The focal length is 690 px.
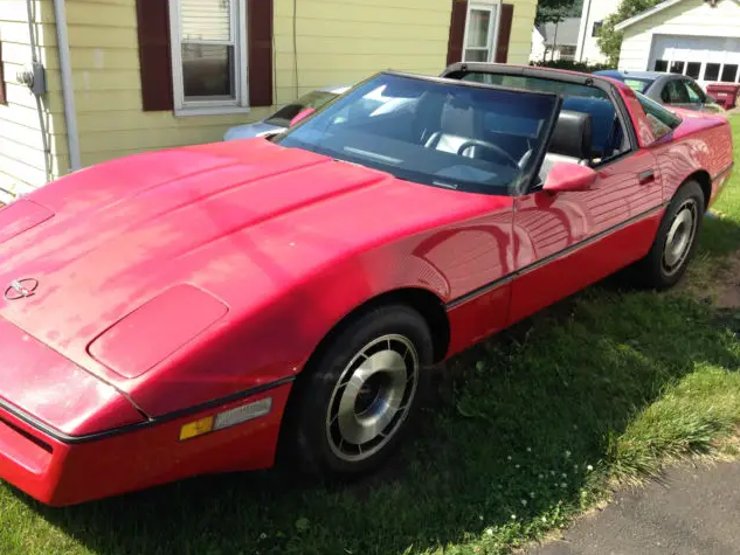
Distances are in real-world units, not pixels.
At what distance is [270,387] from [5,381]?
77cm

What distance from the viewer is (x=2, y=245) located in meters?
2.62

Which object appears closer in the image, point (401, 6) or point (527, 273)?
point (527, 273)

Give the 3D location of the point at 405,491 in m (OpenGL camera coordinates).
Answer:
(0.14, -0.83, -2.65)

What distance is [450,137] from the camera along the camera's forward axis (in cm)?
347

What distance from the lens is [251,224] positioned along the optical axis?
2597 millimetres

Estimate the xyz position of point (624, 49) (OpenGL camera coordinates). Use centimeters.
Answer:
(1046, 935, -2812)

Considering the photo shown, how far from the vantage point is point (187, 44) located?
24.4 feet

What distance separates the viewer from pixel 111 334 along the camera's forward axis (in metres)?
2.08

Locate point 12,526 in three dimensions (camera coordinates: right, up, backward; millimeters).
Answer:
(-1210, -842, -2324)

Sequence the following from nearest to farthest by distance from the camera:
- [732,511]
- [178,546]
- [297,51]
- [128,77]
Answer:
[178,546]
[732,511]
[128,77]
[297,51]

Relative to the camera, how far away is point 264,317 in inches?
84.2

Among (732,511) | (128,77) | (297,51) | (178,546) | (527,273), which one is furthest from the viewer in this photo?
(297,51)

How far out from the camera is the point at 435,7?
9924 millimetres

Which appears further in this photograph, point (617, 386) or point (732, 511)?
point (617, 386)

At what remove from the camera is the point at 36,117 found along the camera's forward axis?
6.62m

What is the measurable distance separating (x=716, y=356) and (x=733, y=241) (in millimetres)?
2588

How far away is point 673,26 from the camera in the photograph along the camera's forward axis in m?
26.7

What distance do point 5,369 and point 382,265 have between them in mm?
1255

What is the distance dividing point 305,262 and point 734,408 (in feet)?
7.65

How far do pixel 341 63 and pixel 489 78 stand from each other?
437 centimetres

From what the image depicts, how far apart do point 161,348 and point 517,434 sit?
168 centimetres

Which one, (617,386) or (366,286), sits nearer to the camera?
(366,286)
